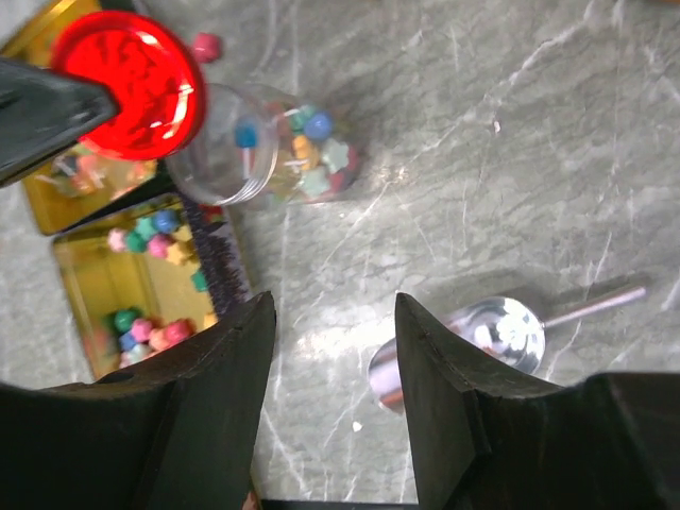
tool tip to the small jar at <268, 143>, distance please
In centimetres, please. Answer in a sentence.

The small jar at <268, 143> is located 11 cm from the end effector's fingertips.

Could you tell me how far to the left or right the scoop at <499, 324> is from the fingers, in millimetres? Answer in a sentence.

The left/right displacement of the scoop at <499, 324> relative to the tool tip is 113 mm to the right.

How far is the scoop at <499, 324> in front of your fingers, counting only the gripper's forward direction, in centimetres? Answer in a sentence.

Projected onto the approach axis, the distance from the fingertips to the scoop at <499, 324> comes to 7 cm.

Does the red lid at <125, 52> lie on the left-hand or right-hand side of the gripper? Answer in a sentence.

In the photo, the red lid at <125, 52> is found to the left of the gripper.

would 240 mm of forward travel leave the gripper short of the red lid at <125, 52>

No

